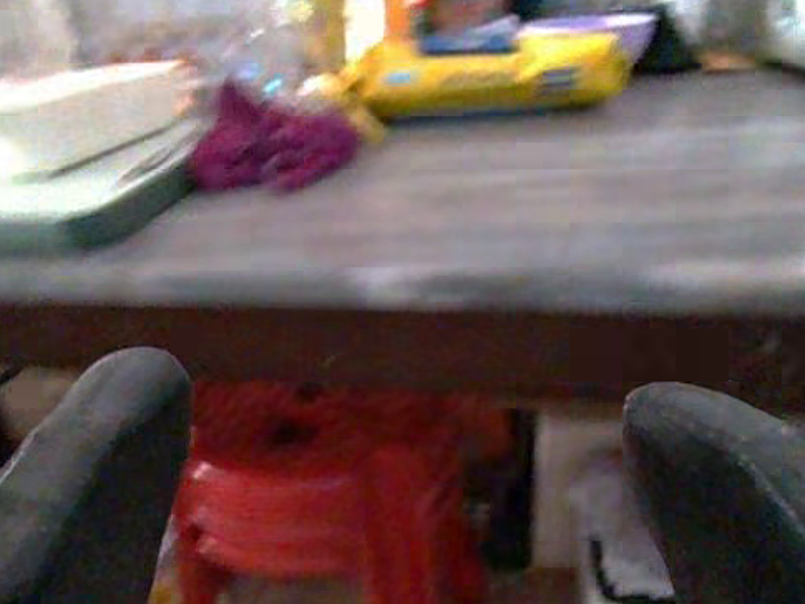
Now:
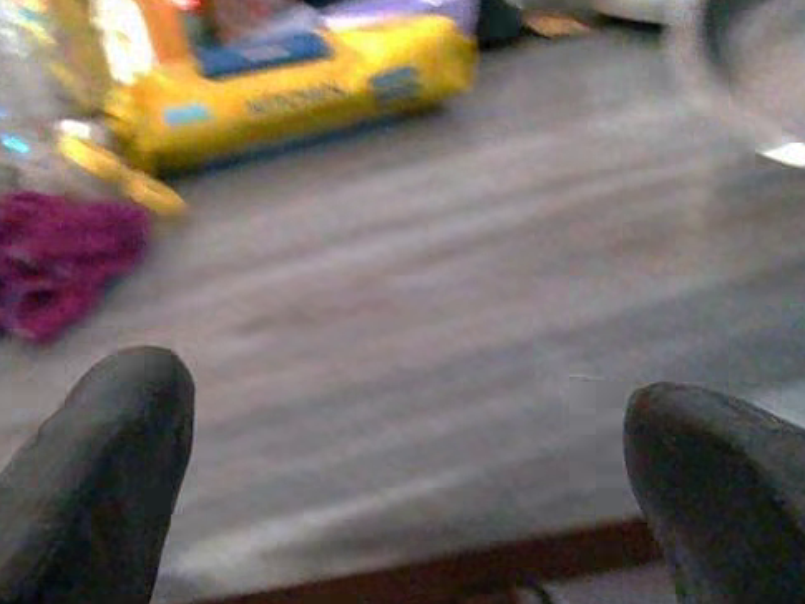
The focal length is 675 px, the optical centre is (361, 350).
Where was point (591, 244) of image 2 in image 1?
[645, 189]
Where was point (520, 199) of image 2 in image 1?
[614, 162]
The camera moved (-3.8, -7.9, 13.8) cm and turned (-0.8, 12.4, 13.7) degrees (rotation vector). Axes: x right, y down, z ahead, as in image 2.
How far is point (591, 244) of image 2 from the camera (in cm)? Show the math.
Match in image 1: (645, 189)
Lens distortion: small
Without the rotation = (645, 189) rotated by (0.8, -12.4, -13.7) degrees = (443, 146)
Parallax in x = 443 - 591 = -148 px
Pixels from centre = 443 - 361 = 82 px
Depth = (focal length × move right - pixels from centre × move ahead) / parallax = (675 × (-3.8) - 82 × 13.8) / (-148) = (-2565 - 1131.6) / (-148) = -3696.6 / (-148) = 25.0 cm
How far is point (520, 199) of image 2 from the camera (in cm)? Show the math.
Match in image 1: (614, 162)
Lens distortion: small
Without the rotation = (614, 162) rotated by (0.8, -12.4, -13.7) degrees = (410, 126)
Parallax in x = 410 - 520 = -110 px
Pixels from centre = 410 - 361 = 49 px
Depth = (focal length × move right - pixels from centre × move ahead) / parallax = (675 × (-3.8) - 49 × 13.8) / (-110) = (-2565 - 676.2) / (-110) = -3241.2 / (-110) = 29.5 cm
